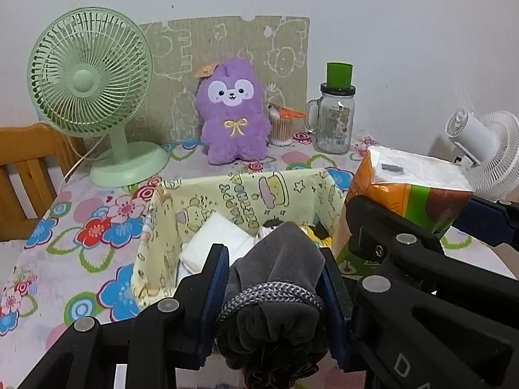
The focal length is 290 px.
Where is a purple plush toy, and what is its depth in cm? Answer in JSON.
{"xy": [228, 101], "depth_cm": 53.5}
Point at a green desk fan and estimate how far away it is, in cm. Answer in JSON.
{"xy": [89, 71], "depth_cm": 33.7}
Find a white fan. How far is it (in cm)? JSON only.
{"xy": [496, 142], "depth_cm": 61.5}
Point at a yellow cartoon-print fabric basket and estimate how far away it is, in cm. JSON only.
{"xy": [305, 197], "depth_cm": 33.9}
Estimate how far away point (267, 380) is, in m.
0.076
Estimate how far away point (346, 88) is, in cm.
53.1
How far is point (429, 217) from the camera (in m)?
0.110
